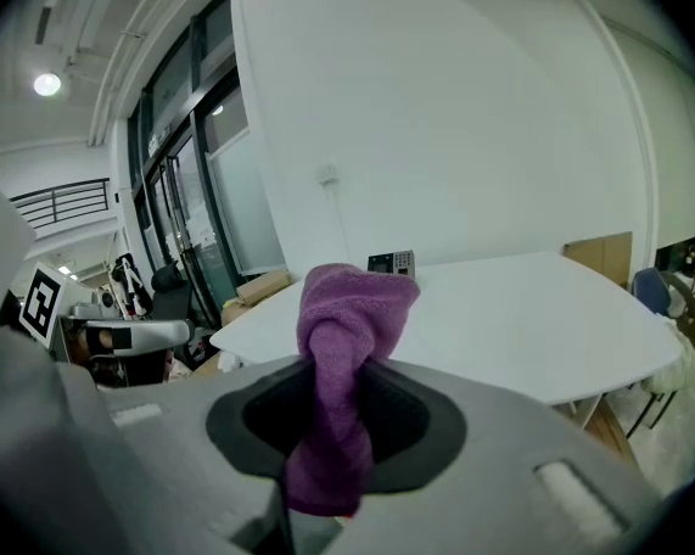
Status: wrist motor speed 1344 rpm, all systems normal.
<question>So how far away from us is the cloth near [348, 335] in this picture? Roughly is fine.</question>
<answer>0.10 metres</answer>
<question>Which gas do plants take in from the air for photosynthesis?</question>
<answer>Carbon dioxide</answer>
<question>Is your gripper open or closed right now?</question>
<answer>Closed on something</answer>
<question>Would you say pixel [303, 332] lies more than 0.05 metres from where the camera is? (Y/N)</question>
<answer>Y</answer>
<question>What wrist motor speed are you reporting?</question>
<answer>My wrist motor speed is 1344 rpm.</answer>
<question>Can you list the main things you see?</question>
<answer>I can see a purple cloth, a white table, a small device with a keypad, cardboard, chairs, a black-and-white square marker and glass doors.</answer>
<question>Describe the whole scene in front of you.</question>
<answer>I'm in a bright indoor room with white walls and tall dark-framed glass doors on the left. My gripper is holding a purple cloth in front of a large white table with a keypad device on it. Chairs, cardboard and other clutter sit around the edges.</answer>
<question>Estimate depth: pixel [360, 160]. Roughly is fine.</question>
<answer>0.74 metres</answer>
<question>Camera distance of pixel [371, 308]? Roughly is fine.</question>
<answer>0.10 metres</answer>
